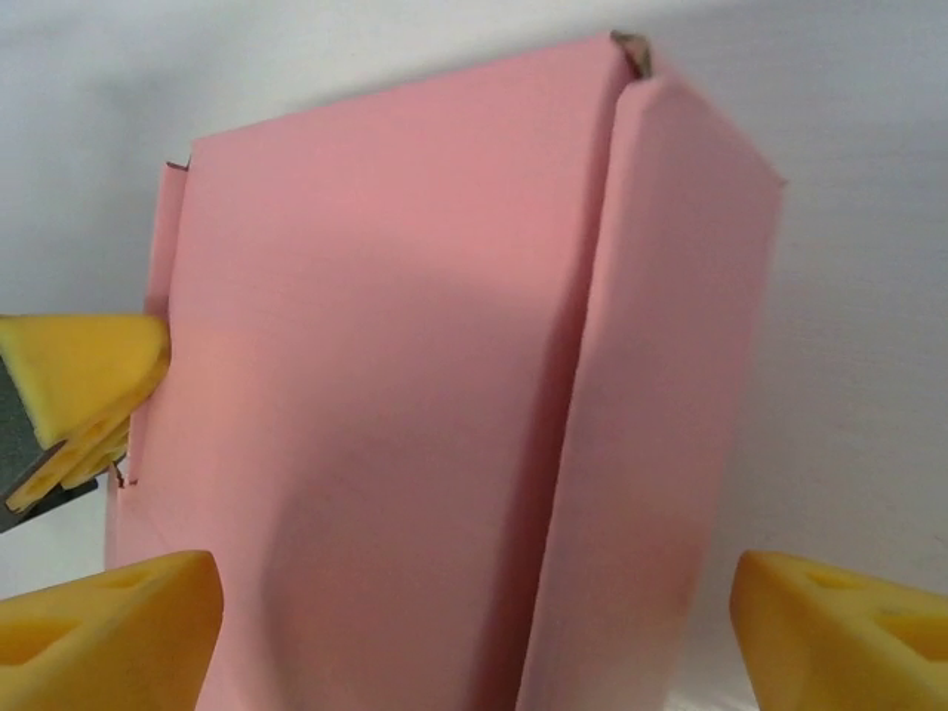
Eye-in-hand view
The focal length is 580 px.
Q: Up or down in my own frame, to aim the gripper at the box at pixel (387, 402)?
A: up
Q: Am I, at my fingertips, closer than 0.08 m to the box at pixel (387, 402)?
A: yes
